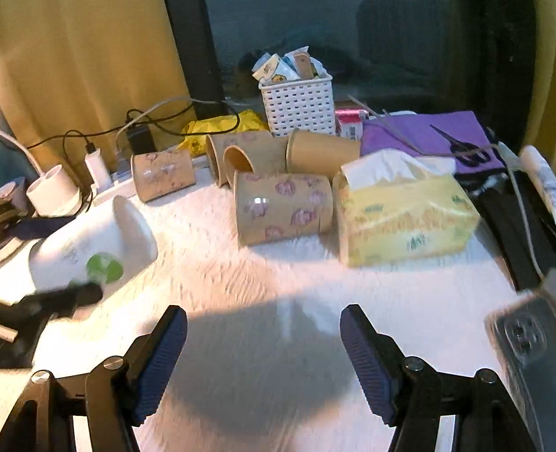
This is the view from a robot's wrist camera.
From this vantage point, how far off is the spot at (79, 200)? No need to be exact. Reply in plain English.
Close to 39 cm.
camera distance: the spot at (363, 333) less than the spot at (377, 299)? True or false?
True
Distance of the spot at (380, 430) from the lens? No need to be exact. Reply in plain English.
Roughly 13 cm.
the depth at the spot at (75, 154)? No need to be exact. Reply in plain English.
Estimated at 37 cm.
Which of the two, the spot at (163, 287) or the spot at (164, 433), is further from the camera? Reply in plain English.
the spot at (163, 287)
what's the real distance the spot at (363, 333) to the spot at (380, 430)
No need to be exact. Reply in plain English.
I get 10 cm.
